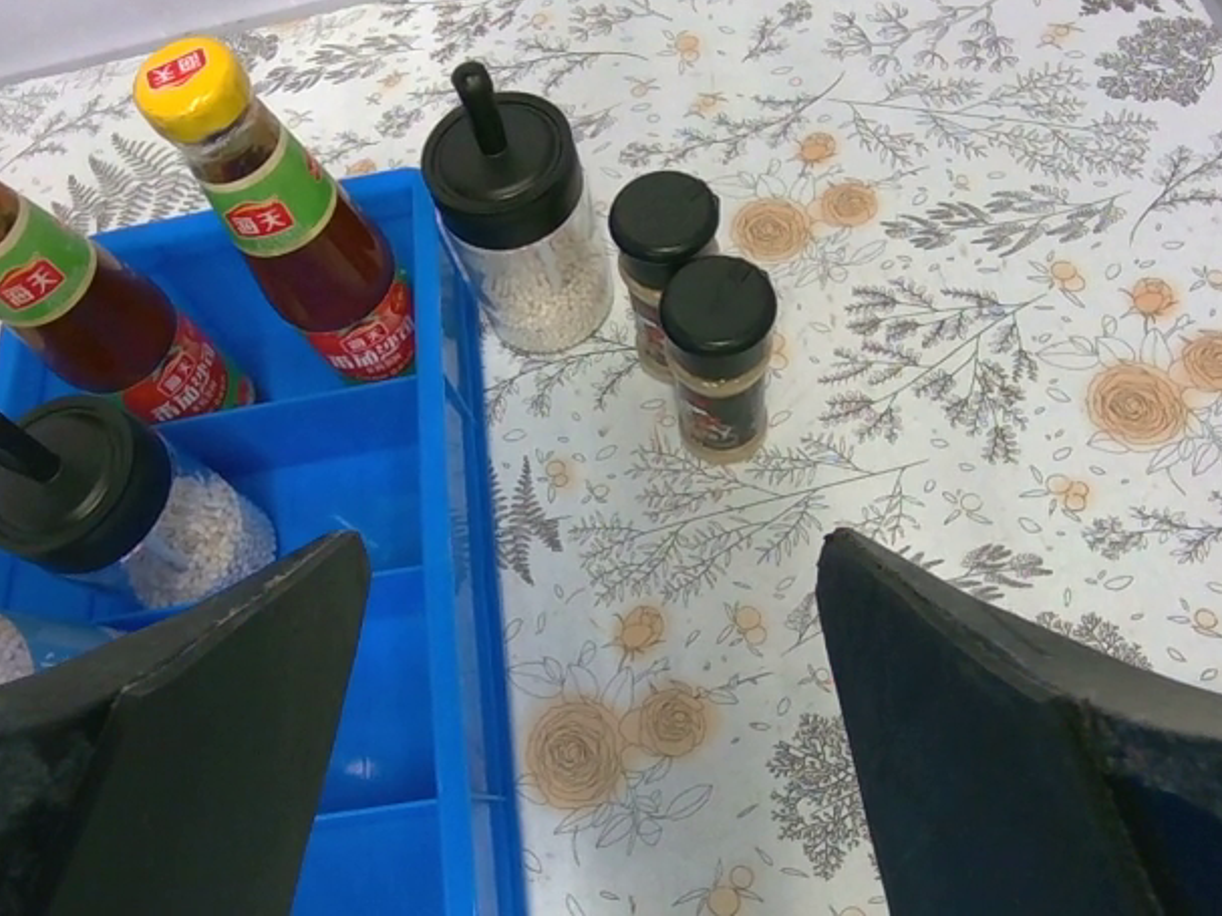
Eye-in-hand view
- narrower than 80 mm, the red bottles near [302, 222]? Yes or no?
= yes
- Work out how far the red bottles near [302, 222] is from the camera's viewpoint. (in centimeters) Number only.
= 30.0
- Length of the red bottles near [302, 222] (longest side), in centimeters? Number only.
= 15.3
